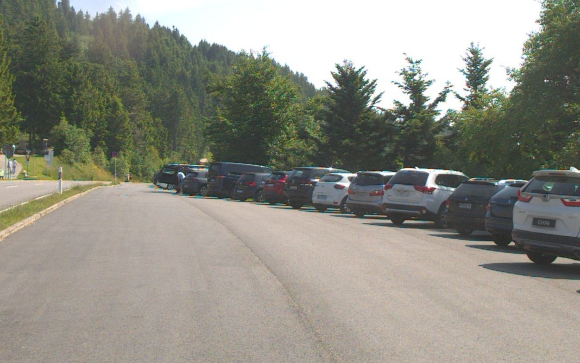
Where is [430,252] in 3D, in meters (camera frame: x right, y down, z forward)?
(2.63, 1.26, 14.31)

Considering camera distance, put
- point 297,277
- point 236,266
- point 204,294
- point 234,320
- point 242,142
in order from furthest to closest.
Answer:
1. point 242,142
2. point 236,266
3. point 297,277
4. point 204,294
5. point 234,320

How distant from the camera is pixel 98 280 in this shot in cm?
947

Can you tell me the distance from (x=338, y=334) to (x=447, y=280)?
4.16 metres

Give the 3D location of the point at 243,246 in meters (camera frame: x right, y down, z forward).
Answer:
(-0.86, 1.15, 13.95)

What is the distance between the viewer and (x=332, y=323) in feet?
23.8

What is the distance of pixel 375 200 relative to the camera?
25680mm

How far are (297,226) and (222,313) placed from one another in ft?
38.8

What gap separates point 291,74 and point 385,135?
10111 millimetres

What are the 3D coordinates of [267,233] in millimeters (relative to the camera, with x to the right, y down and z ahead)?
(-511, 1112, 16899)

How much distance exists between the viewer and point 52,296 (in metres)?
8.28

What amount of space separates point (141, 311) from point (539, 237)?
7.62m

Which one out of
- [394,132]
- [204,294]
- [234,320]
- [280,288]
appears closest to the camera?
[234,320]

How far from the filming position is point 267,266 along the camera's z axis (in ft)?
36.6

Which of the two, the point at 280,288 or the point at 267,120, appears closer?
the point at 280,288

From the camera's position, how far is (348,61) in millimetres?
51651

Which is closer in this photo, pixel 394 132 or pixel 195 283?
pixel 195 283

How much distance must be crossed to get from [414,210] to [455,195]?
2806mm

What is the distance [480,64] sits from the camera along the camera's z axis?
41660 mm

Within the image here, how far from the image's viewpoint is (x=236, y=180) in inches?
1471

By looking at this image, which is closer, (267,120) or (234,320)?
(234,320)

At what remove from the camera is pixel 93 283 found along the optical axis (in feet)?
30.0

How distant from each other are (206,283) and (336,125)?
36232mm
